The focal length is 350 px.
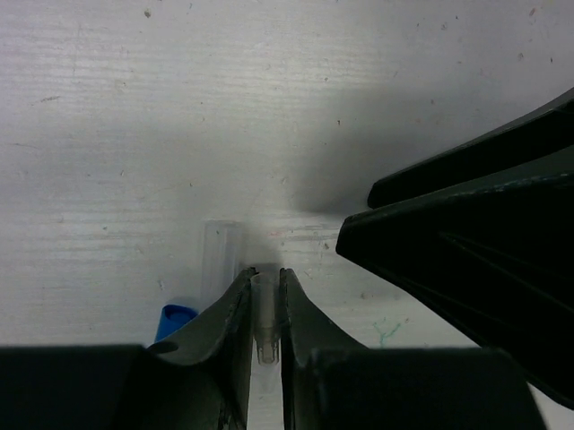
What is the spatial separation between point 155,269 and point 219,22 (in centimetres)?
9.9

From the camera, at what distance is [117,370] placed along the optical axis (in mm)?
32

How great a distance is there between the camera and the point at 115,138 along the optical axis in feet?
0.423

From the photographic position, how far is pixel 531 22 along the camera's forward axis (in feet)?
0.509

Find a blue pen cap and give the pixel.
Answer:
(175,321)

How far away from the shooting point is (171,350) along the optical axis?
2.69 inches

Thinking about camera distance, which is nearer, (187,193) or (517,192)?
(517,192)

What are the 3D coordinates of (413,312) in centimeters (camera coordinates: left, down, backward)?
(-6.2, 4.8, -17.7)

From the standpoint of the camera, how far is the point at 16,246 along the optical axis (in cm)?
13.0

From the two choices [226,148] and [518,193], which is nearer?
[518,193]

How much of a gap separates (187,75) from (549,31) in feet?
0.532

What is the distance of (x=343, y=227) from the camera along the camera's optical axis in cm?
11.8

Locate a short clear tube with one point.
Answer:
(221, 251)

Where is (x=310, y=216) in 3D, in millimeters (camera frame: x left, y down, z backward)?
(-8, -1, -153)

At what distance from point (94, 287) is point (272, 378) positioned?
9.0cm

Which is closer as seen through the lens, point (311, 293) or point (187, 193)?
point (187, 193)

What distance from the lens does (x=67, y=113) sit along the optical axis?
124mm

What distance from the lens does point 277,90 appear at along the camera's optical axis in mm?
138

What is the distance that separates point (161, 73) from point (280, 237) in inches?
3.11

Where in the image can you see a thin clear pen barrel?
(264, 315)
